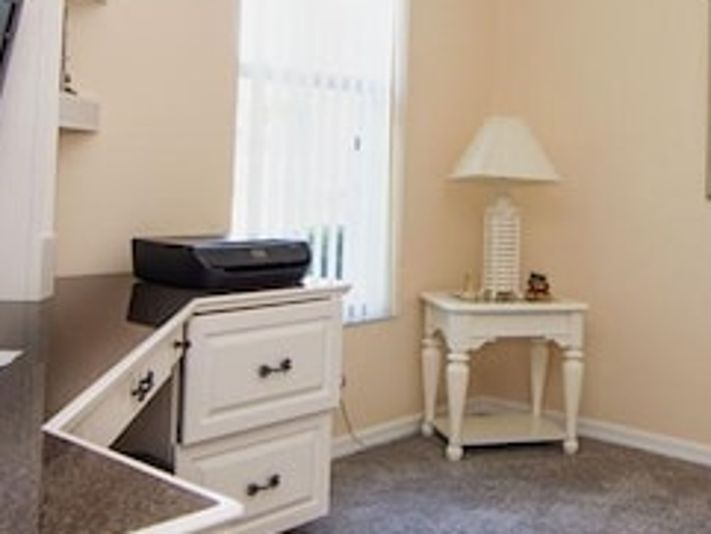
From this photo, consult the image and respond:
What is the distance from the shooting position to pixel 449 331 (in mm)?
3470

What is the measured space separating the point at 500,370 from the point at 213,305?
6.70 ft

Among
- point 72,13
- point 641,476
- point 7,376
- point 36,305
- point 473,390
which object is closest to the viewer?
point 7,376

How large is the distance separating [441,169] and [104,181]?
153 cm

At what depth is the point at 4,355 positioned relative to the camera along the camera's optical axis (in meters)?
1.61

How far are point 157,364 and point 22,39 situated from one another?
2.88ft

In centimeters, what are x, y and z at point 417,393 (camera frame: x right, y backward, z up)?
(26, -379, -50)

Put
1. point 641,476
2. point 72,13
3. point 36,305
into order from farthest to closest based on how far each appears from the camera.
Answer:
point 641,476
point 72,13
point 36,305

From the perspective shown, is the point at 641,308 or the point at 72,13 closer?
the point at 72,13

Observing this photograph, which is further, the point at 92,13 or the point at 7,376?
the point at 92,13

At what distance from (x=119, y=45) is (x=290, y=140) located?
0.74 metres

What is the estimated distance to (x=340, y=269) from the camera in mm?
3445

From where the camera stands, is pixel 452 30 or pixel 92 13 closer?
pixel 92 13

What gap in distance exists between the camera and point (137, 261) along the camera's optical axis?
2.59 metres

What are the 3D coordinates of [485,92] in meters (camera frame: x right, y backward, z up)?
(0.58, -3.96, 0.78)

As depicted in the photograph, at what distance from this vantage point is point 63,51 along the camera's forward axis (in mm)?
2396

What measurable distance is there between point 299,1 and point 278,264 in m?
1.15

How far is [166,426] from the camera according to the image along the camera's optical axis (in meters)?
2.31

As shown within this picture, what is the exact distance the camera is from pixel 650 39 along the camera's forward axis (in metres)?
3.49

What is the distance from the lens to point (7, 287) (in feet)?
7.50

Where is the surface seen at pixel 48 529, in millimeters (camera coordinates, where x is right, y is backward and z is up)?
(-273, -895, -231)

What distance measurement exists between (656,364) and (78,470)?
9.56ft

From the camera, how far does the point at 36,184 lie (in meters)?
2.26
